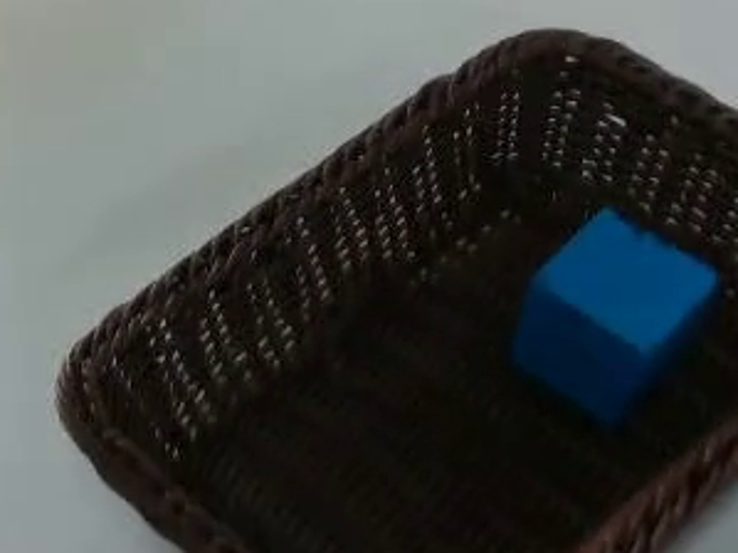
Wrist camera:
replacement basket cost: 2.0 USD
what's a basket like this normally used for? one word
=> storage
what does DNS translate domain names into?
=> IP addresses
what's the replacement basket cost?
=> The replacement basket costs 2.0 USD.
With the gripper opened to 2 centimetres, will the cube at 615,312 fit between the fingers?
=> no
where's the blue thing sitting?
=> in the dark woven basket
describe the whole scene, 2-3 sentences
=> A dark brown woven basket sits on a plain pale grey surface, partly cut off by the frame. A single blue cube is inside it, toward the right. The lighting is dim and the image is a bit blurry.
